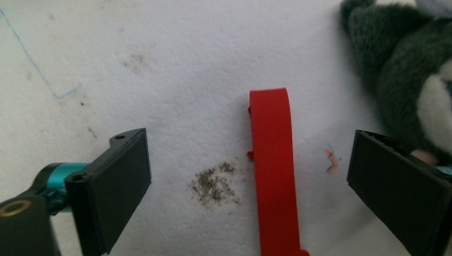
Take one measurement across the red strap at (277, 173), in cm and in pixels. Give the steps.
True size: about 1.6 cm
Endpoints: (255, 176), (294, 171)
Apparent size = sqrt((294 - 255)^2 + (176 - 171)^2) = 39 px
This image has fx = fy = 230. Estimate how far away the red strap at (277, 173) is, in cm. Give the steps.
Distance = focal length * true size / apparent size = 230 * 1.6 / 39 = 9.4 cm
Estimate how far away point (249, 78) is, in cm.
11.7
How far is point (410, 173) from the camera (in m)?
0.063
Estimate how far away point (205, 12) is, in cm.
12.3
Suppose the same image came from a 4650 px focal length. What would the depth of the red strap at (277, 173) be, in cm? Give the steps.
Distance = focal length * true size / apparent size = 4650 * 1.6 / 39 = 190.8 cm
